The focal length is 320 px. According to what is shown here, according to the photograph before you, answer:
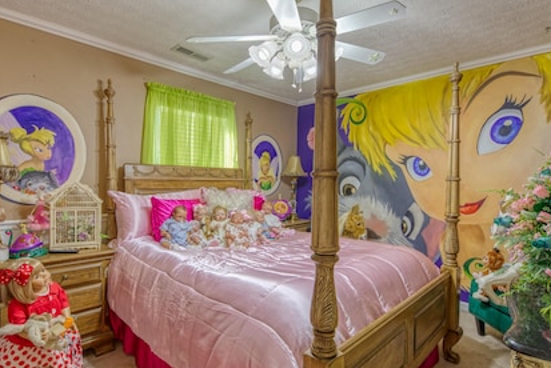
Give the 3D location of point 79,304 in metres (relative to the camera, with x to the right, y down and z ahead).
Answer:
(-1.46, 0.90, 2.30)

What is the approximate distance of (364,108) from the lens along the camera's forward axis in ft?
14.0

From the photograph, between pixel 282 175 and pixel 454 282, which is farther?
pixel 282 175

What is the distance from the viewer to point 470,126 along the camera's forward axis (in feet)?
11.4

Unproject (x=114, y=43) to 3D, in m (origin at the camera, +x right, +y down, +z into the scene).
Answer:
(-1.49, -1.29, 2.97)

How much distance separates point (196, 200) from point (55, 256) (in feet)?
3.89

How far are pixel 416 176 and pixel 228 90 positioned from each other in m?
2.50

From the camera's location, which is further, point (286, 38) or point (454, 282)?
point (454, 282)

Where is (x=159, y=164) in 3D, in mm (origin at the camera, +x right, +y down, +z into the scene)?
(-1212, -191, 3296)

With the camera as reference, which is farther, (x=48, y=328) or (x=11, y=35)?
(x=11, y=35)

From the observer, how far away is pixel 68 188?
96.8 inches

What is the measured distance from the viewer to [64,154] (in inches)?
107

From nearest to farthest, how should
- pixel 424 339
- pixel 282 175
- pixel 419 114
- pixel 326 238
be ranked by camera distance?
pixel 326 238
pixel 424 339
pixel 419 114
pixel 282 175

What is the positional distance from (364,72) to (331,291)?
3.13 meters

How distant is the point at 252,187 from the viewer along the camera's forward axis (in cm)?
423

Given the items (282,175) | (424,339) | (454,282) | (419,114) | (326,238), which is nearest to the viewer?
(326,238)

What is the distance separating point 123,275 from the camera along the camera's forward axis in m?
2.34

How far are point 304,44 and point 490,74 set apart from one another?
250 cm

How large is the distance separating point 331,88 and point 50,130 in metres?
2.56

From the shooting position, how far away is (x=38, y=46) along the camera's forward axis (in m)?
2.60

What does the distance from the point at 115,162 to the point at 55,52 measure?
1004 millimetres

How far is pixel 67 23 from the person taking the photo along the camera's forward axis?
2611mm

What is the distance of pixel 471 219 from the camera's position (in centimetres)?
343
